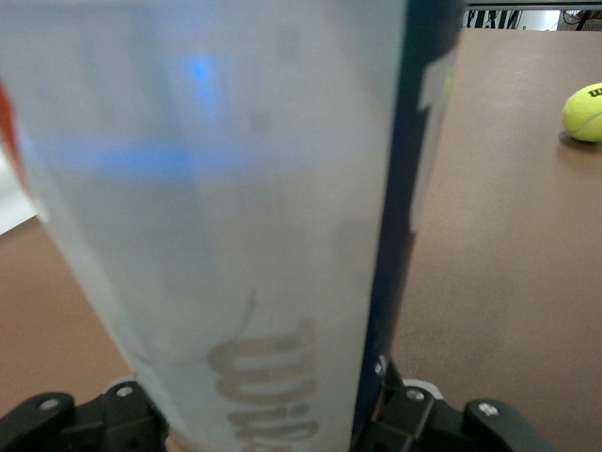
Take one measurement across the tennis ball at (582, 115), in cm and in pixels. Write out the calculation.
Actual span ≈ 6.0 cm
Opposite edges: (582, 88), (582, 139)
Span in pixels = 139 - 88 = 51 px
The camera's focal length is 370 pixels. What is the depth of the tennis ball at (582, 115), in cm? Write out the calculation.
Depth = focal length × actual span / span in pixels = 370 × 6.0 / 51 = 43.5 cm
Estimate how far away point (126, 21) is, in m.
0.037
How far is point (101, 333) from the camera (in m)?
0.289
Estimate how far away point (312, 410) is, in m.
0.089
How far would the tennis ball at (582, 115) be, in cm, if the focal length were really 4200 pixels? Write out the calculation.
Depth = focal length × actual span / span in pixels = 4200 × 6.0 / 51 = 494.1 cm
